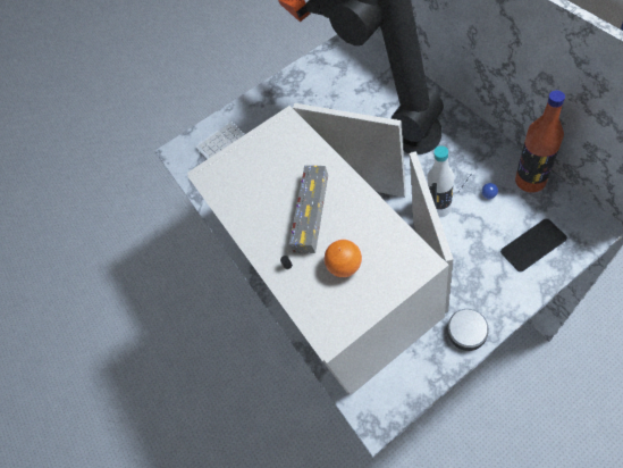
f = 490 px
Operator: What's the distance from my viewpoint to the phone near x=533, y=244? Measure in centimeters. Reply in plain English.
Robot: About 110.8 cm.
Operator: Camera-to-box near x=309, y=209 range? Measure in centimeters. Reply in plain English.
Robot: I'd say 90.8 cm.
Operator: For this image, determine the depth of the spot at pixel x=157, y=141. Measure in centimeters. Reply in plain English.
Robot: 281.2 cm.
